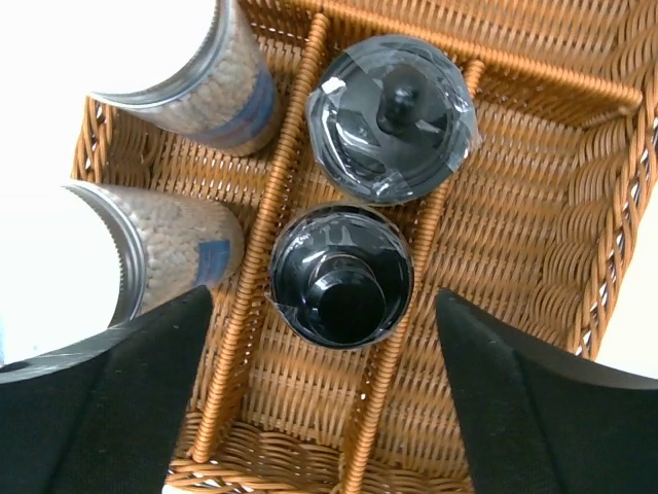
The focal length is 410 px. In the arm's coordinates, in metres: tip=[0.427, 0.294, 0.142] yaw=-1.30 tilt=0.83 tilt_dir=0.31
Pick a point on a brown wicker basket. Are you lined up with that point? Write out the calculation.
Brown wicker basket: at (528, 232)
Where the gripper would land if lowered vertically: (322, 295)
Offset right in the image ≈ 0.126 m
Offset up in the image ≈ 0.022 m
Image right, in the arm's axes = (cos(yaw), sin(yaw)) = (cos(-1.30), sin(-1.30)) = (0.267, -0.964)
Image up, in the arm's axes = (-sin(yaw), cos(yaw)) = (0.964, 0.267)
Move = offset right * image right + offset up * image up = 0.126 * (0.267, -0.964) + 0.022 * (0.964, 0.267) = (0.055, -0.116) m
Target = tip + move = (0.427, 0.294) + (0.055, -0.116) = (0.482, 0.178) m
Length of the move = sqrt(0.055^2 + (-0.116)^2) = 0.128 m
Lined up (within 0.02 m)? 0.128 >= 0.02, so no
